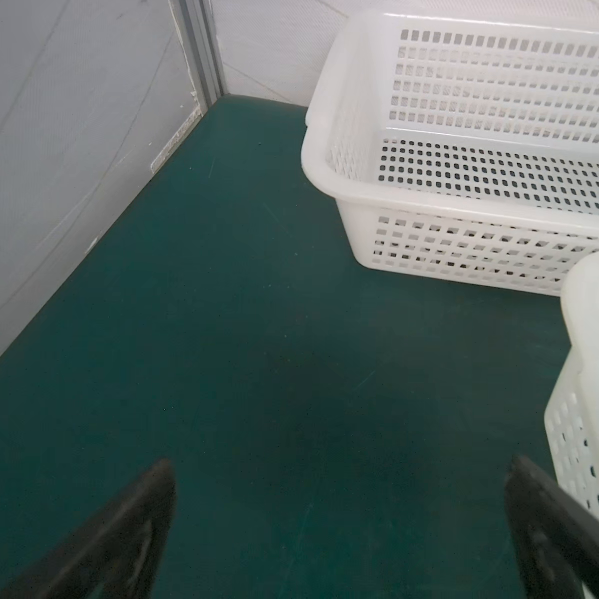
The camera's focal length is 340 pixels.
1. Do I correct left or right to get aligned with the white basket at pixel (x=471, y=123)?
Right
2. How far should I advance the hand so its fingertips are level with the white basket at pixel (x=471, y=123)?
340 millimeters
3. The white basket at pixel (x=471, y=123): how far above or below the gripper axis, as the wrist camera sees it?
Up: 74 millimeters
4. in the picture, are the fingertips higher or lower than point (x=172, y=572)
Higher
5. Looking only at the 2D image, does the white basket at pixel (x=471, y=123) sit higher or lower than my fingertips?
Higher
